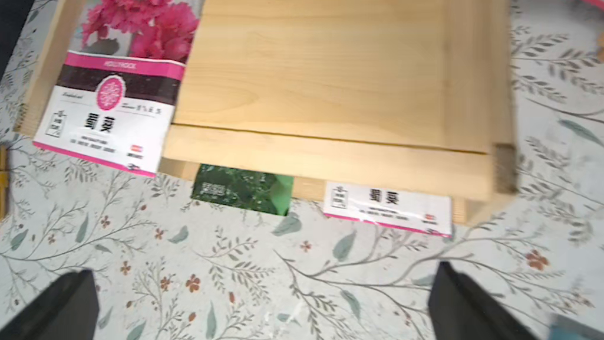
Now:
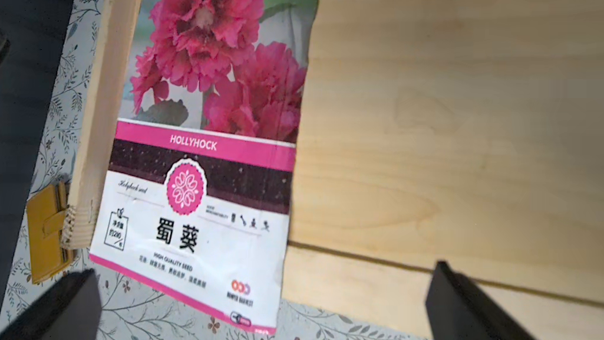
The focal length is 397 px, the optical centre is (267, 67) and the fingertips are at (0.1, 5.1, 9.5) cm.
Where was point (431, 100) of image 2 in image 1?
[264, 38]
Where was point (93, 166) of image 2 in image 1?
[44, 82]
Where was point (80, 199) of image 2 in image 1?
[30, 104]
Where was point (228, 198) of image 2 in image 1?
[137, 97]
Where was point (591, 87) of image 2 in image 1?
[340, 31]
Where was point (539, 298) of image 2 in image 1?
[299, 138]
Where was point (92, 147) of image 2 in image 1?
[44, 71]
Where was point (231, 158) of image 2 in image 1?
[143, 73]
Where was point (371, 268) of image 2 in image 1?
[217, 132]
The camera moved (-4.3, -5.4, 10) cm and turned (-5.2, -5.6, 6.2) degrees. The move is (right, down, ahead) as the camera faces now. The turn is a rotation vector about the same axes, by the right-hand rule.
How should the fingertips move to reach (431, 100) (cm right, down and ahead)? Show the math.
Match in image 1: (264, 38)
Lens distortion: small
With the camera's turn undone = (264, 38) rotated by (5.2, 5.6, -6.2) degrees = (298, 0)
Parallax in x = 298 - 431 = -133 px
Pixels from centre = 298 - 267 = 31 px
Depth = (focal length * move right - pixels from centre * move ahead) / parallax = (397 * (-4.3) - 31 * 10) / (-133) = (-1707.1 - 310) / (-133) = -2017.1 / (-133) = 15.2 cm
Right of the camera = (x - centre x) * depth / focal length = (431 - 267) * 15.2 / 397 = 6.3 cm
Down from the camera = (y - centre y) * depth / focal length = (100 - 67) * 15.2 / 397 = 1.3 cm
Offset = (right, down, depth) - fingertips = (6.3, 1.3, 15.2) - (0.1, 5.1, 9.5) = (6.2, -3.8, 5.7) cm
Between the fingers? no
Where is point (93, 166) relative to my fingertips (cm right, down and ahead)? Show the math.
Match in image 1: (44, 82)
Lens distortion: small
With the camera's turn undone = (44, 82) rotated by (5.2, 5.6, -6.2) degrees = (94, 67)
Parallax in y = 67 - 166 = -99 px
Pixels from centre = 67 - 67 = 0 px
Depth = (focal length * move down - pixels from centre * move ahead) / parallax = (397 * (-5.4) - 0 * 10) / (-99) = (-2143.8 - 0) / (-99) = -2143.8 / (-99) = 21.7 cm
Right of the camera ≈ -9.5 cm
Down from the camera ≈ 5.0 cm
Offset = (right, down, depth) - fingertips = (-9.5, 5.0, 21.7) - (0.1, 5.1, 9.5) = (-9.6, -0.1, 12.2) cm
Between the fingers? no
